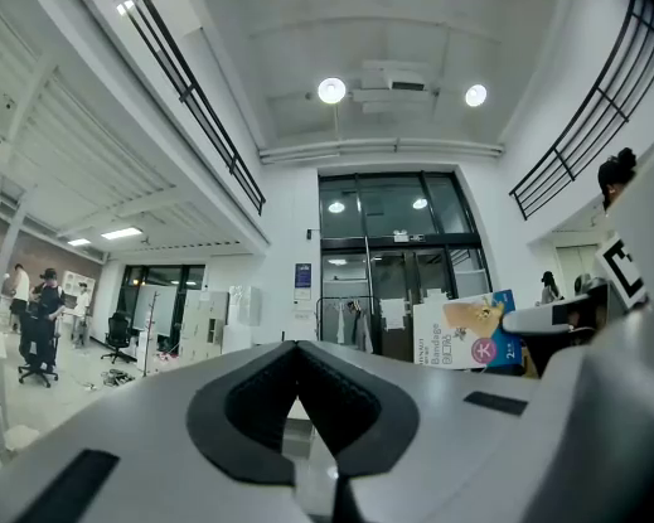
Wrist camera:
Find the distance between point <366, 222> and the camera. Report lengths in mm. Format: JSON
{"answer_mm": 3840}

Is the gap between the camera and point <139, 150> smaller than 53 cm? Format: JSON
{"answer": false}

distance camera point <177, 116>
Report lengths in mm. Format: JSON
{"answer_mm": 963}

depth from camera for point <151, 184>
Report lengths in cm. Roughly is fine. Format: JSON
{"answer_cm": 156}

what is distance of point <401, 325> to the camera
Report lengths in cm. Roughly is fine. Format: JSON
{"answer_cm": 321}

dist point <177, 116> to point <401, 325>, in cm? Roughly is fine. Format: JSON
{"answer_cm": 401}

